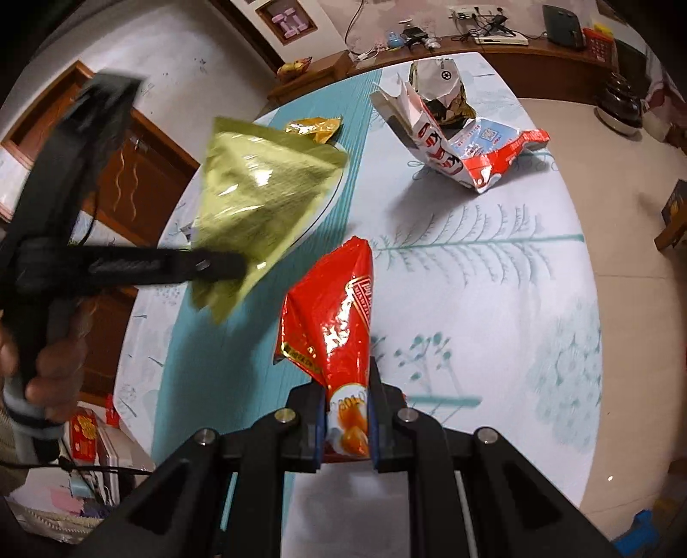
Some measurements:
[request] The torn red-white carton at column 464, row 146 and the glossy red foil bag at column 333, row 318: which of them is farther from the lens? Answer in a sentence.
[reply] For the torn red-white carton at column 464, row 146 versus the glossy red foil bag at column 333, row 318, the deeper object is the torn red-white carton.
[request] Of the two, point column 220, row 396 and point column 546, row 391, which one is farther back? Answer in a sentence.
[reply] Between point column 220, row 396 and point column 546, row 391, the one lying at greater depth is point column 220, row 396.
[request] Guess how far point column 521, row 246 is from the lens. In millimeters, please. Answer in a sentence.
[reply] The camera's distance to point column 521, row 246 comes out to 135 mm.
